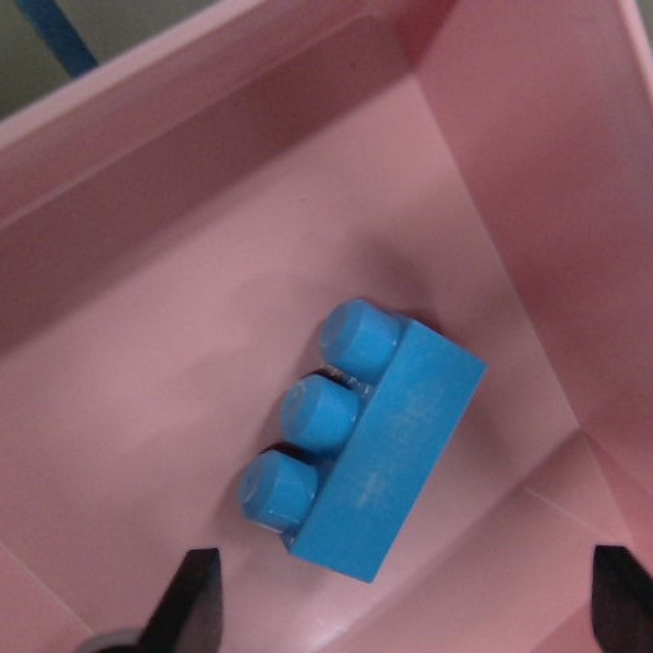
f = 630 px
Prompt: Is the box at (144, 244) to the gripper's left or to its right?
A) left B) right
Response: A)

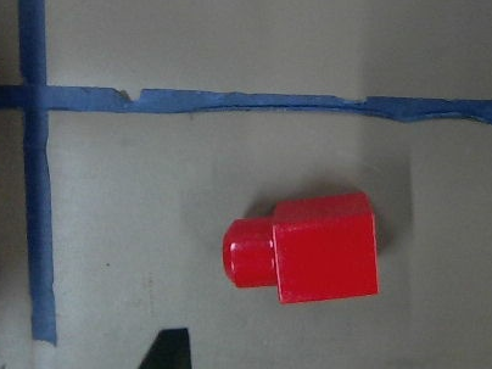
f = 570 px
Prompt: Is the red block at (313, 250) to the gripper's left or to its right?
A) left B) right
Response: A)

